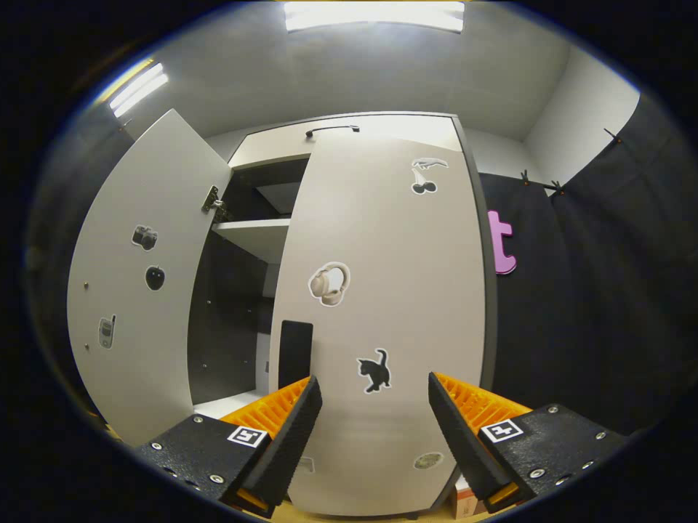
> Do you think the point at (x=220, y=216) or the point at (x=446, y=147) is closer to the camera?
The point at (x=446, y=147) is closer to the camera.
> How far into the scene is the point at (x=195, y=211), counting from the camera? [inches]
Roughly 15.0in from the viewpoint.
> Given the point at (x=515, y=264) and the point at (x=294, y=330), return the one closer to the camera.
Closer: the point at (x=294, y=330)
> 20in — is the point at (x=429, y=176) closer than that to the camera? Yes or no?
Yes
